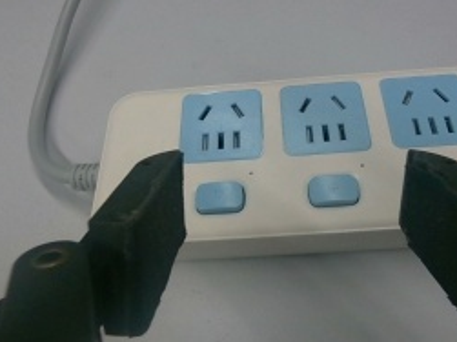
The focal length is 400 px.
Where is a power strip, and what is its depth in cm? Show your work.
Location: (294, 144)
Endpoints: (308, 78), (321, 252)
Span in pixels = sqrt((321 - 308)^2 + (252 - 78)^2) = 174 px
Real span ≈ 7.3 cm
Depth = focal length * real span / span in pixels = 400 * 7.3 / 174 = 16.8 cm
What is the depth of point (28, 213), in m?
0.184
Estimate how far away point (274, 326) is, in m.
0.151
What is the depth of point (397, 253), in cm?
16.1
